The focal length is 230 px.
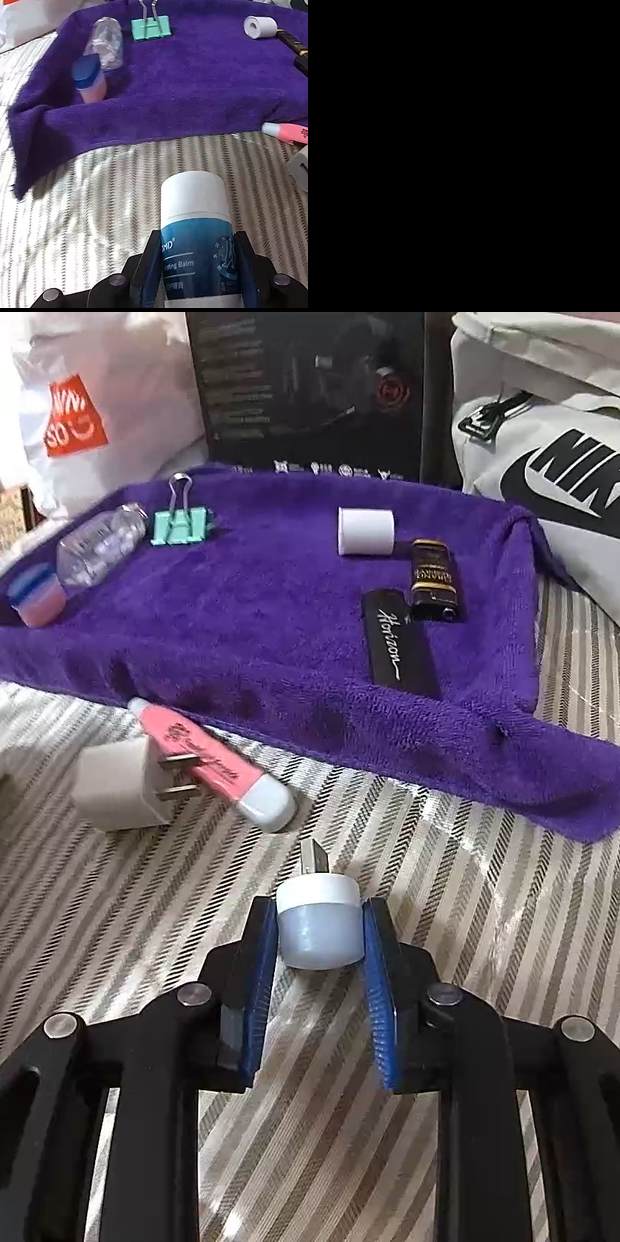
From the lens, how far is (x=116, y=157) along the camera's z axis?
161 mm

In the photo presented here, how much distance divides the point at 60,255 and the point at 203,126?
12.9 centimetres

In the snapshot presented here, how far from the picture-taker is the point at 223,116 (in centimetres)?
14.6

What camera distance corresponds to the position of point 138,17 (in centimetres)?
25.8

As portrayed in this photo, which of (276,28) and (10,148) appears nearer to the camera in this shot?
(10,148)

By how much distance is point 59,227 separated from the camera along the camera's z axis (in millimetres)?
136

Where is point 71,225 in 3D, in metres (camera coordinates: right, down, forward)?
(-0.056, 0.045, 0.136)

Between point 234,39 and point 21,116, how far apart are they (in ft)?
0.771

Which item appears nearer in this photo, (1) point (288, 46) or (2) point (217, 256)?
(2) point (217, 256)

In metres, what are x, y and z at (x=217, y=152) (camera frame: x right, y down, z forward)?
(0.045, -0.002, 0.156)

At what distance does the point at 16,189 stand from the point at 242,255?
0.138 meters

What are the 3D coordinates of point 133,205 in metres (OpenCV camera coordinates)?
(-0.013, 0.032, 0.140)

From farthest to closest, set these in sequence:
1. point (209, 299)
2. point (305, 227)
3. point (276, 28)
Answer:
point (276, 28), point (305, 227), point (209, 299)

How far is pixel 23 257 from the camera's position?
126mm

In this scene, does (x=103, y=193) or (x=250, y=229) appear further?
(x=103, y=193)

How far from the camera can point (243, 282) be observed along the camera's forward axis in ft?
0.242

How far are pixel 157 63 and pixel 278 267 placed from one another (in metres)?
0.202

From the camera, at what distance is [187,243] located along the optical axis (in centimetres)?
8.8

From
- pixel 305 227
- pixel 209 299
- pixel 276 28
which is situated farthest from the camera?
pixel 276 28

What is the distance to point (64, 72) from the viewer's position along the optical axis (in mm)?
199

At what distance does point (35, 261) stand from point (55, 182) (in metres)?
0.058

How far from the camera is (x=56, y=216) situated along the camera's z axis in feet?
0.461

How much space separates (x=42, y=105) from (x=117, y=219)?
0.305 feet
